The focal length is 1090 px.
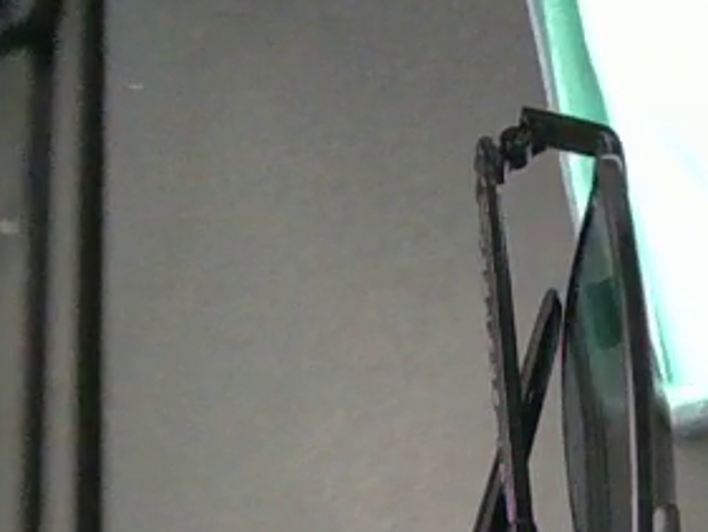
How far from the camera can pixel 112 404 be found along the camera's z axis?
0.312 m

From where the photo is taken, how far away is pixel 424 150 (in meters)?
0.289

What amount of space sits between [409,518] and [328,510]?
0.022 meters

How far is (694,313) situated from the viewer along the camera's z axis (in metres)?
0.230

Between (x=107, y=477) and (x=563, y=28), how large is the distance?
0.551ft

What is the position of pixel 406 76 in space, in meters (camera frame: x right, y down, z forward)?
(0.015, -0.050, 0.300)

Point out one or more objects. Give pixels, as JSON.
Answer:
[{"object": "black sunglasses", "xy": [600, 439]}]

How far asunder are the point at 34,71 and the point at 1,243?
58mm

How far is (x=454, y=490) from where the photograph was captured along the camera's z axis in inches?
9.92

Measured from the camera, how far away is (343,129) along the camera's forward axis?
304 mm

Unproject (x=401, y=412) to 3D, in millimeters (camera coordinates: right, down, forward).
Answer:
(12, 36, 266)

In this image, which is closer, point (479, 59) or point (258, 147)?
point (479, 59)

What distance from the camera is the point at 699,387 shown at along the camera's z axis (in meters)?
0.217

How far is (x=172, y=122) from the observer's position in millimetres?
336

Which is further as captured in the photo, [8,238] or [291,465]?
[8,238]

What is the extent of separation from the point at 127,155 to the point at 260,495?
117 mm

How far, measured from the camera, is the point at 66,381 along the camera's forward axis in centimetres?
32.3
